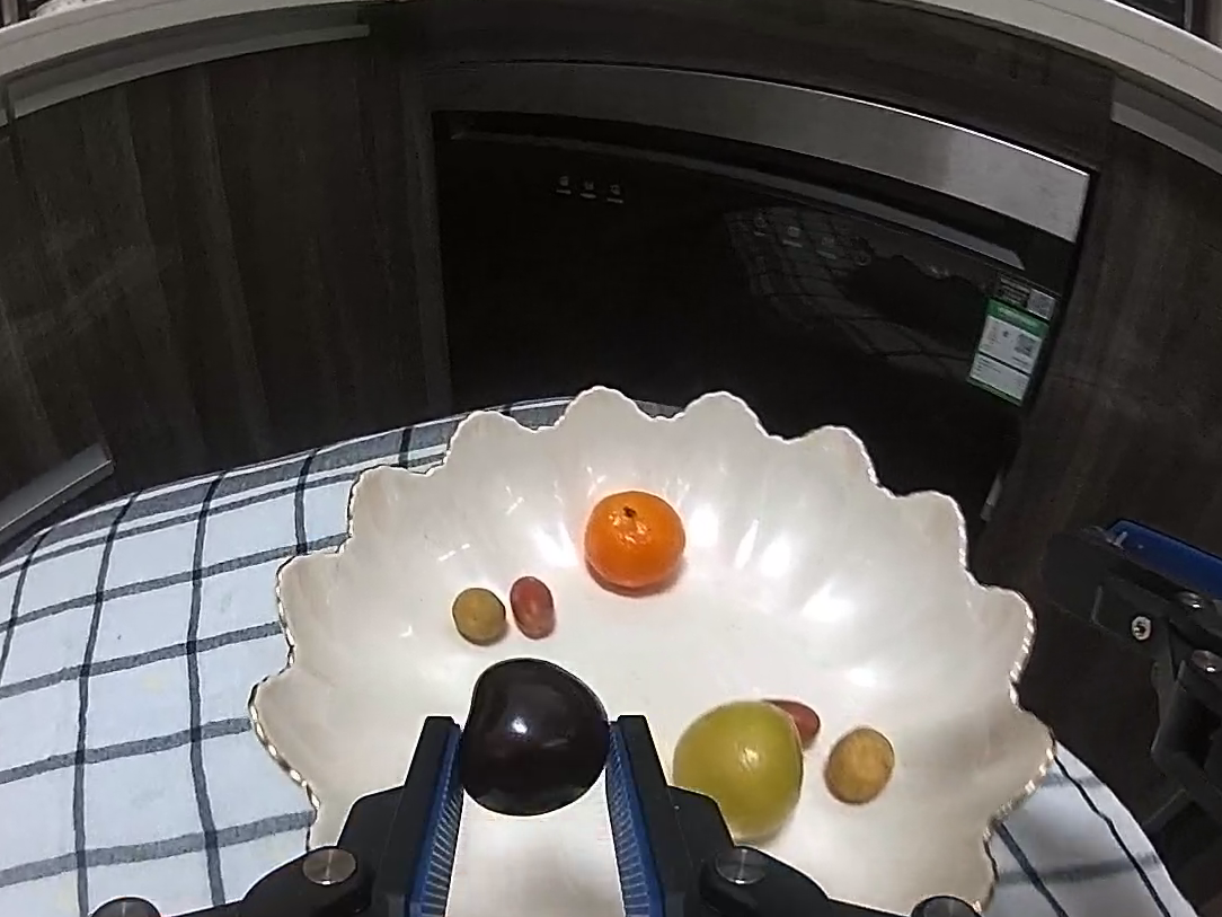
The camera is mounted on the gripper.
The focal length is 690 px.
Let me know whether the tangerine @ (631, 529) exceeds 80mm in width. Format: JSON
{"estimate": false}
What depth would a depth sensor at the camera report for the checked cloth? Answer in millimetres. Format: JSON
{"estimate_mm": 257}
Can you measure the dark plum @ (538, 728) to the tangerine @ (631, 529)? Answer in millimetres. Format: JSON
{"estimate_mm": 203}
